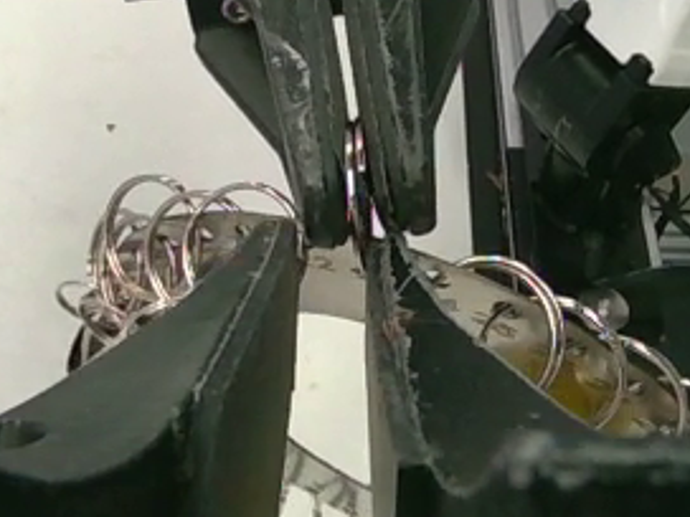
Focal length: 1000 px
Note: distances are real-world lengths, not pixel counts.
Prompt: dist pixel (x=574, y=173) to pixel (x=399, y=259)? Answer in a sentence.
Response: I'd say 462 millimeters.

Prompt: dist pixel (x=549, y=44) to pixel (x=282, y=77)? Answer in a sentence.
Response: I'd say 403 millimeters.

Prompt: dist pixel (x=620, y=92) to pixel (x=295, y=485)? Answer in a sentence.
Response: I'd say 262 millimeters.

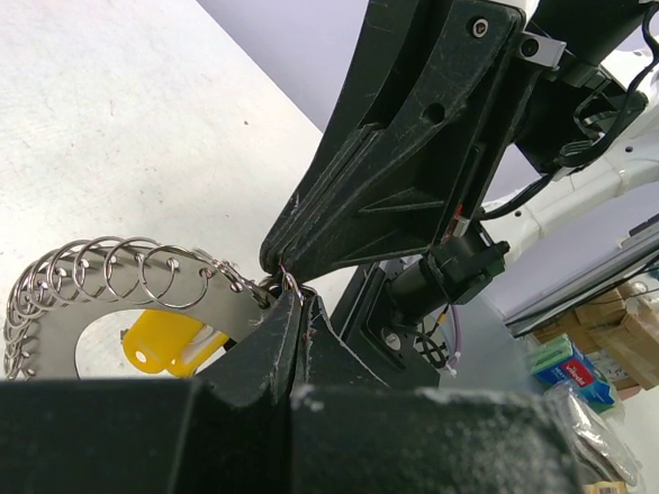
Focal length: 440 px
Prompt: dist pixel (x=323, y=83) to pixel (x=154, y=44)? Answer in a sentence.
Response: I'd say 315 millimeters.

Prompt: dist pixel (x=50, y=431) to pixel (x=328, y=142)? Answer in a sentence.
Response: I'd say 152 millimeters.

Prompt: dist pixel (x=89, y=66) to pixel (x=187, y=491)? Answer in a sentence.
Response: I'd say 499 millimeters.

